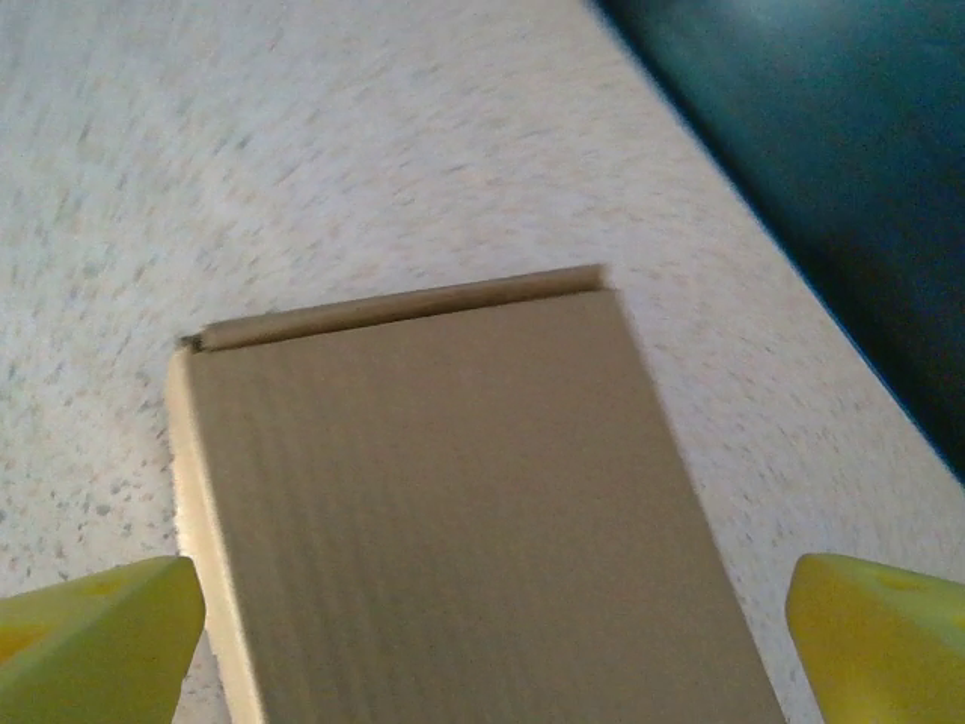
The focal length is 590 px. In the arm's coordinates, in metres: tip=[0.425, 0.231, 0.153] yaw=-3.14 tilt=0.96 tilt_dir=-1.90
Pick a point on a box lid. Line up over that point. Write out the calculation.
Box lid: at (454, 515)
Spot straight below the gripper: (367, 607)
Error right in the image ~ 0.025 m
Error up in the image ~ 0.027 m
Image right, in the arm's axes = (cos(yaw), sin(yaw)) = (cos(-3.14), sin(-3.14)) = (-1.000, -0.002)
Image up, in the arm's axes = (-sin(yaw), cos(yaw)) = (0.002, -1.000)
Move = error right * image right + error up * image up = 0.025 * (-1.000, -0.002) + 0.027 * (0.002, -1.000) = (-0.025, -0.027) m
Target = tip + move = (0.425, 0.231) + (-0.025, -0.027) = (0.400, 0.204) m
Distance to move = sqrt((-0.025)**2 + (-0.027)**2) = 0.037 m
Lined up before the move (within 0.02 m)? 0.037 >= 0.02, so no
